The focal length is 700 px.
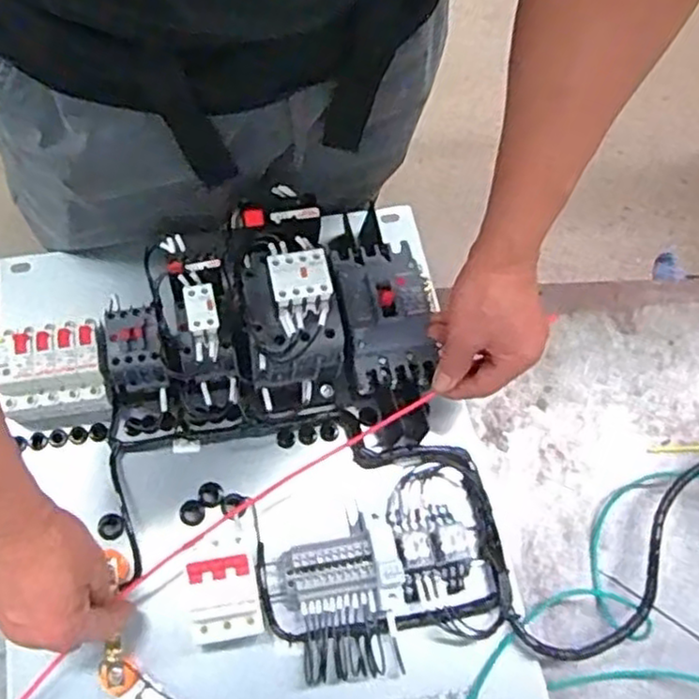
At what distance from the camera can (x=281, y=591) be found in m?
0.59

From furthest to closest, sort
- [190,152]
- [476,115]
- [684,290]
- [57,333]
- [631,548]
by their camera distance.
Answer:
[476,115]
[684,290]
[631,548]
[57,333]
[190,152]

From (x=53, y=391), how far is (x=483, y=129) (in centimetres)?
115.5

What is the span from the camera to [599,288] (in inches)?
29.28

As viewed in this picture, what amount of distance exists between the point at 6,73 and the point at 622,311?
0.59 m

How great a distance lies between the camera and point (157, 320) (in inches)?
22.35

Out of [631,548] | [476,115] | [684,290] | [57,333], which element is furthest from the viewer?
[476,115]

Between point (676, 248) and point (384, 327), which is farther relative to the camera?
point (676, 248)

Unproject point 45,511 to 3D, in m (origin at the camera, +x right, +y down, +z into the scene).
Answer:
(-0.194, 0.103, 0.430)

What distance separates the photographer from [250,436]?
63.4 cm

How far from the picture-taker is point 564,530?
653 mm

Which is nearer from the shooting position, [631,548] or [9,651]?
[9,651]

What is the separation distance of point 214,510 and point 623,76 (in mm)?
445

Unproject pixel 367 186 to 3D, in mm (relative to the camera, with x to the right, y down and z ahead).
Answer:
(16, -165, 717)

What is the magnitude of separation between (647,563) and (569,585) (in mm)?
68

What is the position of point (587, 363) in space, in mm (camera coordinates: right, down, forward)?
(226, 13, 712)

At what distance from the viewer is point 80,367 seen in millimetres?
567

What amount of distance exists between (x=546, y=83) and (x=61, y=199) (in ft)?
1.30

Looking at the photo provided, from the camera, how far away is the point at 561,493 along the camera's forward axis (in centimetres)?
66.5

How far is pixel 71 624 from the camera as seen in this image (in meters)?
0.45

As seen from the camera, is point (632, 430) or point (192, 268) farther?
point (632, 430)

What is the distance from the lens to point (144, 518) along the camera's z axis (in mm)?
596

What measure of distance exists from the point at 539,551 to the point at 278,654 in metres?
0.24
